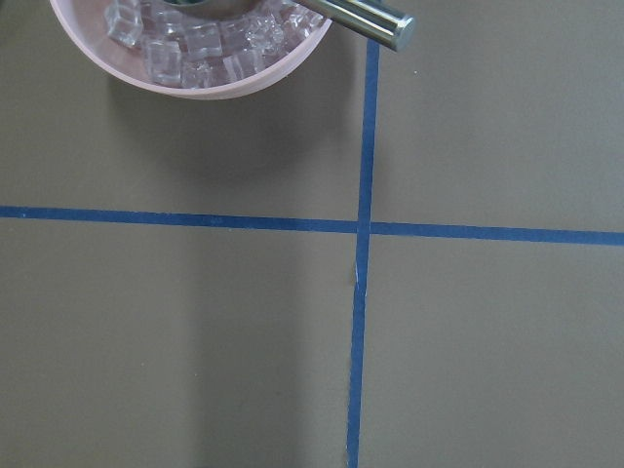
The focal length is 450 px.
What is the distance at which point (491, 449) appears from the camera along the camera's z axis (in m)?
0.354

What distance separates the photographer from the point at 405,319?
0.357 m

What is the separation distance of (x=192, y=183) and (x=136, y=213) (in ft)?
0.174

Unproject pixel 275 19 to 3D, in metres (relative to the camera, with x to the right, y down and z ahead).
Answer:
(-0.026, -0.144, 0.305)

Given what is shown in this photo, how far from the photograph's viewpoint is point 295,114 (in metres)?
0.362

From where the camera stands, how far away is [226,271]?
36.8cm

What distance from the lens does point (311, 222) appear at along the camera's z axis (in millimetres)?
362

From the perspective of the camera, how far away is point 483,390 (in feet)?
1.160

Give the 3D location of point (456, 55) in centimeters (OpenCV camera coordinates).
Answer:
(11.2, -13.9, 35.2)

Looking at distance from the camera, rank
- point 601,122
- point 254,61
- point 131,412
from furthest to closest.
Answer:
point 131,412 > point 601,122 > point 254,61

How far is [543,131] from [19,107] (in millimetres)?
429

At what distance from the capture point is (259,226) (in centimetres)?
36.6

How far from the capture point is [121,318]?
1.233 ft

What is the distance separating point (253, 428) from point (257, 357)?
2.30 inches

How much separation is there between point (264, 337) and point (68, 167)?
218mm

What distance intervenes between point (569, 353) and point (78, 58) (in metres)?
0.463

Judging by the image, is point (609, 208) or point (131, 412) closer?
point (609, 208)

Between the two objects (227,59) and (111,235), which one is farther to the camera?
(111,235)

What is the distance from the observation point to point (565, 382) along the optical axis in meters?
0.349

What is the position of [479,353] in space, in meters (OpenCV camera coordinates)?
(0.130, 0.095, 0.354)

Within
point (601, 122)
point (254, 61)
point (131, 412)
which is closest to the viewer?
point (254, 61)

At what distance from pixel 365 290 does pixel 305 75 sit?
0.178m

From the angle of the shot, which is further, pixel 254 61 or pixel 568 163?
pixel 568 163
